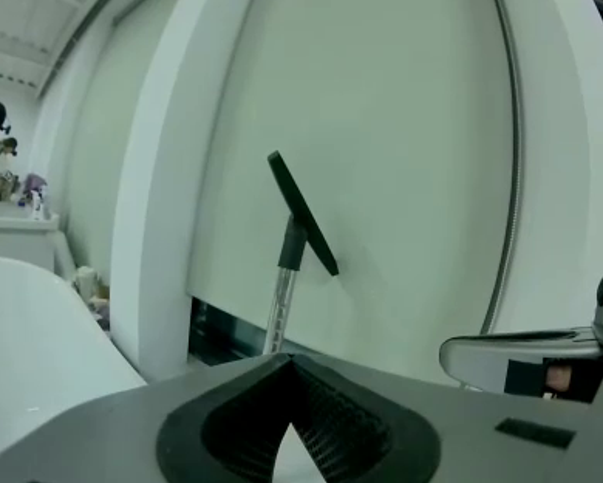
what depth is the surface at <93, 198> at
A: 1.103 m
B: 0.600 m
A
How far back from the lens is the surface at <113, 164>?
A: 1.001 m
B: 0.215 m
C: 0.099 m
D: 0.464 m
A
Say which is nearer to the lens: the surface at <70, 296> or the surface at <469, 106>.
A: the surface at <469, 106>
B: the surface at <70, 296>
A
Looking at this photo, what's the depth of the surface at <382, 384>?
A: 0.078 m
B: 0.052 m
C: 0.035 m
A
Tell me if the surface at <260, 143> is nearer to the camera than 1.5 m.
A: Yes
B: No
A
